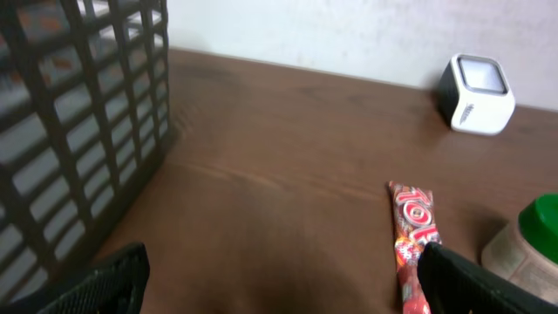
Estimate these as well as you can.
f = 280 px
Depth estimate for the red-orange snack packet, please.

28.2 cm

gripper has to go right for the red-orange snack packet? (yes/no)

yes

